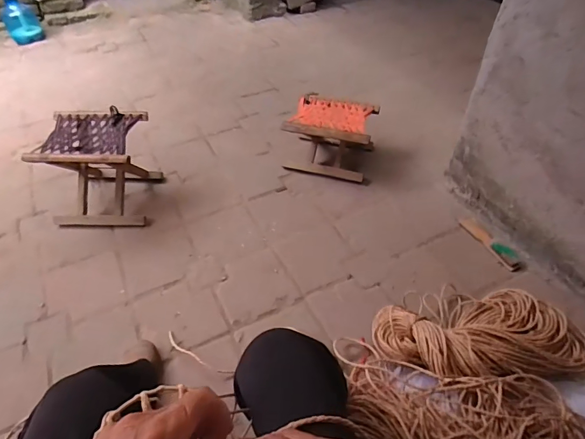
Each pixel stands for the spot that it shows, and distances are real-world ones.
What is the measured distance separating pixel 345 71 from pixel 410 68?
0.329 metres

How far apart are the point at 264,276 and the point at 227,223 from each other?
247mm

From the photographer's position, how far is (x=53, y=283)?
1109mm

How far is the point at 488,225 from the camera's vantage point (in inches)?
50.44

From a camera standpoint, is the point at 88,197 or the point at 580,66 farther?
the point at 88,197

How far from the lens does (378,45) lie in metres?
2.269

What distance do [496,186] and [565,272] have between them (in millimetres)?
301

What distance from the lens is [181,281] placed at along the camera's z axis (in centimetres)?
110.7

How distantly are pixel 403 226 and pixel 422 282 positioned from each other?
253 mm

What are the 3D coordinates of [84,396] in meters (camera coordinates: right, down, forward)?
(-0.233, 0.198, 0.450)

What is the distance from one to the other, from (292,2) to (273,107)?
1212 mm

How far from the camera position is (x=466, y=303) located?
41.49 inches

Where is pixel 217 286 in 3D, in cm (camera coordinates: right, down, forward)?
(-20.4, 18.0, 108.8)

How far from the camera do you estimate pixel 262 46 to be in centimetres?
232.8

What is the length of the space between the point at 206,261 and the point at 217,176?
40.2 centimetres

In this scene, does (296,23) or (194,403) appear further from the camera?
(296,23)

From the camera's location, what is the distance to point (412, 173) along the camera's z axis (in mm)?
1455

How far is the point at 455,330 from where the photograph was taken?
930 mm

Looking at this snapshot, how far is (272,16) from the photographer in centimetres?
259.9

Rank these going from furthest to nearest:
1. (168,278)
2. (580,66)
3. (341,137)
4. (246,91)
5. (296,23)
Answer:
(296,23) → (246,91) → (341,137) → (168,278) → (580,66)

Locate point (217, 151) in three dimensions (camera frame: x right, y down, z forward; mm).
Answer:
(-286, -261, 1539)

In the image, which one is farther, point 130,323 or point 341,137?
point 341,137

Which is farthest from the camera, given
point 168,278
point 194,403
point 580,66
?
point 168,278
